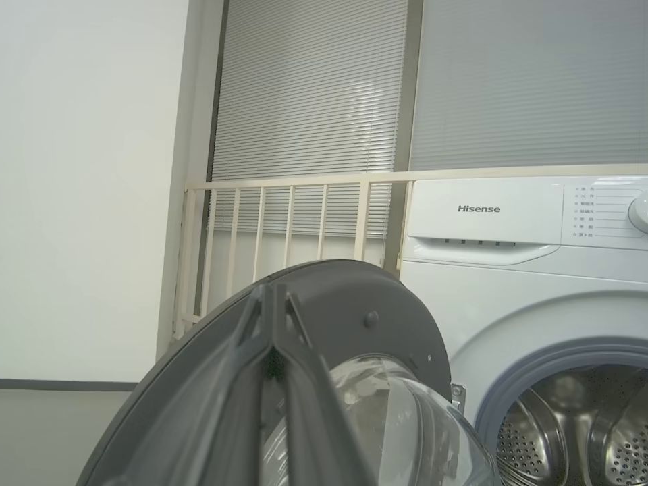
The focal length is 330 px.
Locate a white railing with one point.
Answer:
(285, 216)

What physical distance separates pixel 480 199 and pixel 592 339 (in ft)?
0.771

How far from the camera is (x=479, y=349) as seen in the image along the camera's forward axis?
50.7 cm

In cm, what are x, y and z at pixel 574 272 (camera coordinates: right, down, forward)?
(32.4, 3.9, 45.5)

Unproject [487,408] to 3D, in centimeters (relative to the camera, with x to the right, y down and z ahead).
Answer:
(24.0, 24.5, 49.6)

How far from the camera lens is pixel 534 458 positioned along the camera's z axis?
48.7 centimetres

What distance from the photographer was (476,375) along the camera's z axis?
50.6 cm

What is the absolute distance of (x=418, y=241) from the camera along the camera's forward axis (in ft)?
1.821

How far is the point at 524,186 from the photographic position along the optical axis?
499mm

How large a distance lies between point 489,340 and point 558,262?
141 millimetres

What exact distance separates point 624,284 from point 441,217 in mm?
234

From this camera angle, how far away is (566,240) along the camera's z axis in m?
0.464

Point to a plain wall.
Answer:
[7,188]

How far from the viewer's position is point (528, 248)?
484 mm

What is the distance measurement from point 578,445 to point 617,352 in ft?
0.479

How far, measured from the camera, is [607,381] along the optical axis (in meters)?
0.447

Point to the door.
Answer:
[338,297]
